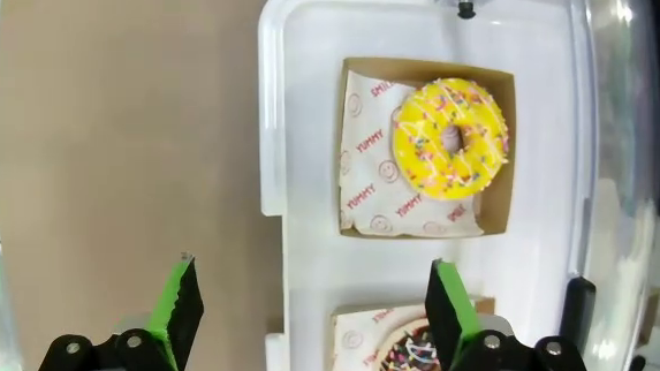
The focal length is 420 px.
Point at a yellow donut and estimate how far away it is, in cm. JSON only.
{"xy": [454, 101], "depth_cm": 29.7}
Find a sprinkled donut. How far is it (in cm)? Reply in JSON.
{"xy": [408, 366], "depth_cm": 29.9}
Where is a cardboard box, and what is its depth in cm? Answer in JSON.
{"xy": [397, 70], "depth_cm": 31.0}
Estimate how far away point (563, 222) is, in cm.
33.7
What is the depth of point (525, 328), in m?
0.343
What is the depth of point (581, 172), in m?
0.332
